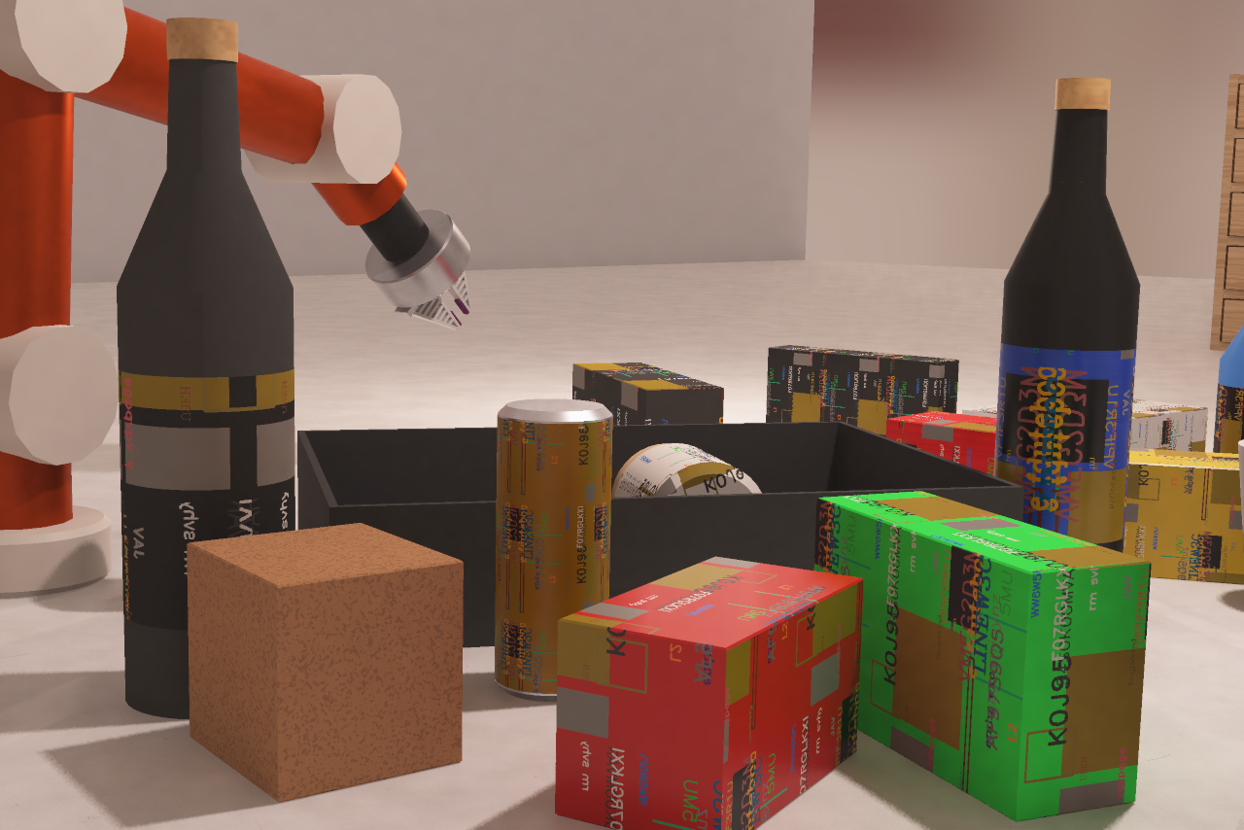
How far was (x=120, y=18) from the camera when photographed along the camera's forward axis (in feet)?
3.00

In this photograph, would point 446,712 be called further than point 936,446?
No

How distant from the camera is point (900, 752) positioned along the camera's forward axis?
66.7cm

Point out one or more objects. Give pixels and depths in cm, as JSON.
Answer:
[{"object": "box", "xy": [325, 657], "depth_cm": 60.5}]

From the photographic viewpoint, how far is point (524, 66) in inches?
194.17

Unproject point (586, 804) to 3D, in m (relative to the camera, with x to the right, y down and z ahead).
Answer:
(-0.013, 0.144, 0.587)

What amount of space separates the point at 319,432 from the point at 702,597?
47.5cm

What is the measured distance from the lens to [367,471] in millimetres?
1045

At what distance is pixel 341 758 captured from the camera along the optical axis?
24.19 inches

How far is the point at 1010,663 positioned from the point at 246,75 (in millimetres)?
676

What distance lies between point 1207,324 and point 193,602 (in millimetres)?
2919

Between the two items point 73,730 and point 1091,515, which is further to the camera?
point 1091,515

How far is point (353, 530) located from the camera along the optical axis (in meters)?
0.69

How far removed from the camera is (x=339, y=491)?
1042mm

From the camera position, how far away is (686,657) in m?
0.56

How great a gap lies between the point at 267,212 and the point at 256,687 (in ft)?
12.30

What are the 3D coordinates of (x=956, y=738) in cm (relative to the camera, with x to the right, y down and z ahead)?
(13.2, 12.8, 63.0)

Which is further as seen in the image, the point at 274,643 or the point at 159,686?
the point at 159,686
